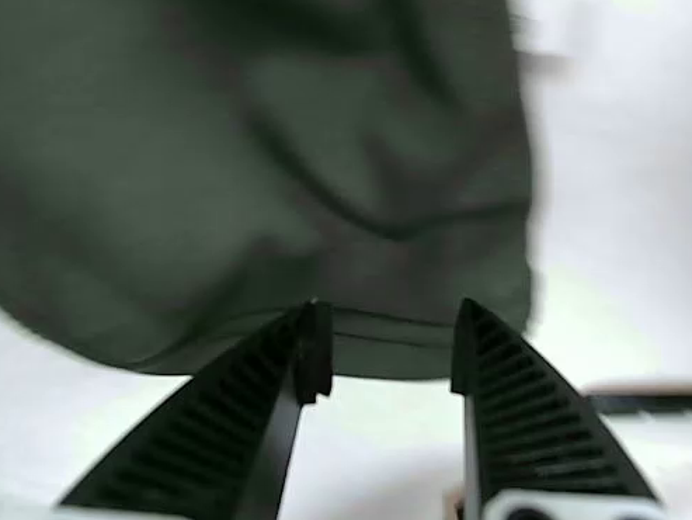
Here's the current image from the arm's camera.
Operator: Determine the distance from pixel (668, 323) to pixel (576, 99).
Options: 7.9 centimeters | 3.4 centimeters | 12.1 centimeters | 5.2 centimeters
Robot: 7.9 centimeters
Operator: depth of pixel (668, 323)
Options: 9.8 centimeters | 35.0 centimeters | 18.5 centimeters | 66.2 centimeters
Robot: 18.5 centimeters
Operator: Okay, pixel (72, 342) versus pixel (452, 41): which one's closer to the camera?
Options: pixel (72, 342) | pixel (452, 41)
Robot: pixel (452, 41)
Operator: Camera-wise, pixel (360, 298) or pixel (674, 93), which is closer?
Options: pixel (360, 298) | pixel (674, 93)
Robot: pixel (674, 93)
